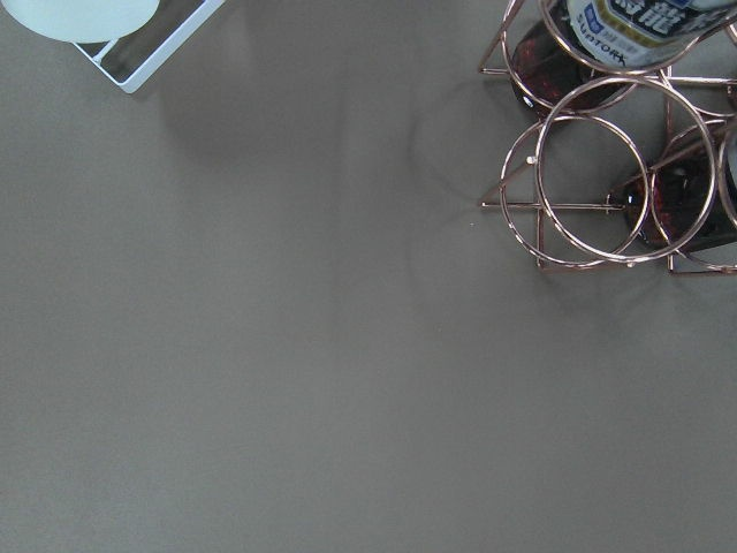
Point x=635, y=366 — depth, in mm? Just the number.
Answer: 363
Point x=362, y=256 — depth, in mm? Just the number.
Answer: 360
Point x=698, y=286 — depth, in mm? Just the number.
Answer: 366
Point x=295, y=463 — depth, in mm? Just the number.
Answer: 355
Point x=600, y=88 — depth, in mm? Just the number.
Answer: 302
